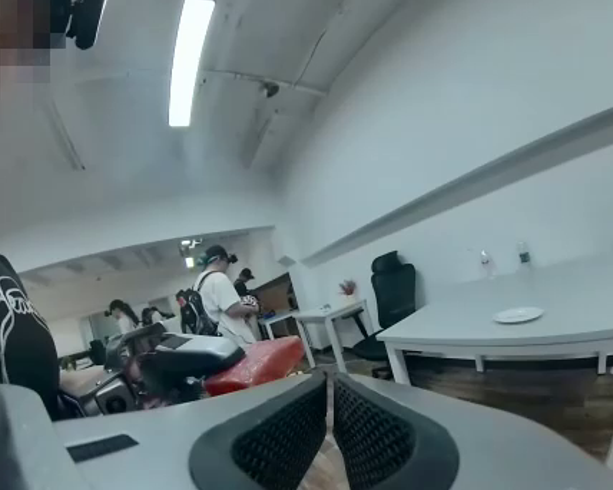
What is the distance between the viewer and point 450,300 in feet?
3.48

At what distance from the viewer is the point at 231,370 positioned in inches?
5.41

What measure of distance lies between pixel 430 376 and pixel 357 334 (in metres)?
1.17

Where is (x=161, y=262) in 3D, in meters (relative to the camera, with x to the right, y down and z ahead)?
(-3.631, 0.371, 4.972)

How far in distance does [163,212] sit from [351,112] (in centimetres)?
249.3

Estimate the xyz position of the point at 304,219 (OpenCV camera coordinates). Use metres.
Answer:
(-0.032, -0.343, 2.970)

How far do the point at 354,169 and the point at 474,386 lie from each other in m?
2.15

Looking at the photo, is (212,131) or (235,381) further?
(212,131)

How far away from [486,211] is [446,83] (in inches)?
38.11

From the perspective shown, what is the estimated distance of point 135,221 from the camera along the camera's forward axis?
93.95 inches

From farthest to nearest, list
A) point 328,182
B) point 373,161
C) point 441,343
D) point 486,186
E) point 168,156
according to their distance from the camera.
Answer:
point 168,156 > point 328,182 > point 373,161 > point 486,186 > point 441,343

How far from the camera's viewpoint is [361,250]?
2.33m

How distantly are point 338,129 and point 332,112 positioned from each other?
24.2cm

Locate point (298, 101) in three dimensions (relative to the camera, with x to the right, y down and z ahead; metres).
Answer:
(-0.123, -1.686, 2.351)

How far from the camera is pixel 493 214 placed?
1177 mm

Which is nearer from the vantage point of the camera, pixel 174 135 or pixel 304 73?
pixel 304 73

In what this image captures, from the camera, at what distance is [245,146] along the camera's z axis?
314.3cm

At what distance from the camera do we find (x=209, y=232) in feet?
9.18

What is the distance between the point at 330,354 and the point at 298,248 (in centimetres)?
161.4

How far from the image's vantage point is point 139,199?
2.48 meters

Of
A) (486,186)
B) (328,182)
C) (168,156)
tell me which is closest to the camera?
(486,186)

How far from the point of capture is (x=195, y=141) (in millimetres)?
2701

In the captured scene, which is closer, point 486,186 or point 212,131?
point 486,186
